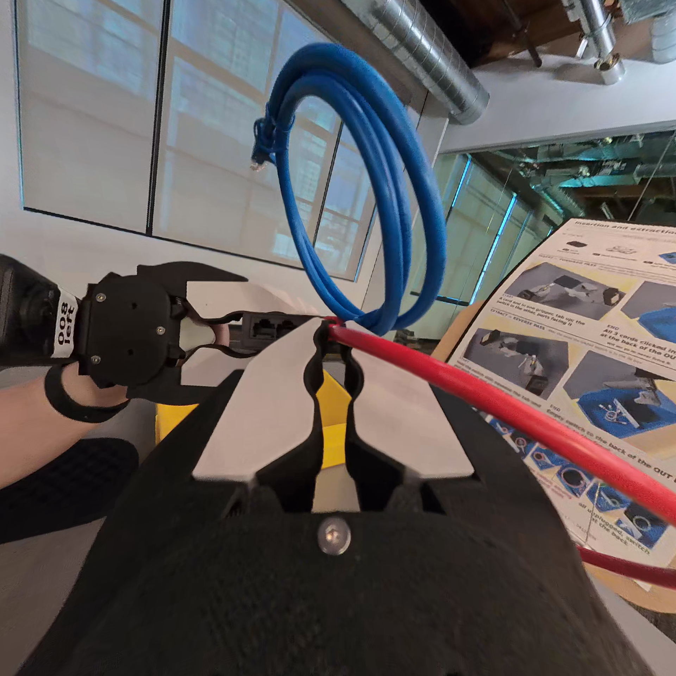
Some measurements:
- What's the distance to the spot at [151, 443] from the camera position (meters)?
= 0.43
- Between the spot at [241, 229] and the spot at [183, 136], how far is it (meters)?
= 0.79
- If I drew a straight line from the spot at [661, 498] to the spot at [586, 331], how long would it be (meters)?
= 0.39
- Is the spot at [661, 498] nearer to the point the photo was taken from than the spot at [371, 193]? Return a boolean.
= True
- the camera and the spot at [183, 136] more than 5 m apart? Return a boolean.
= False
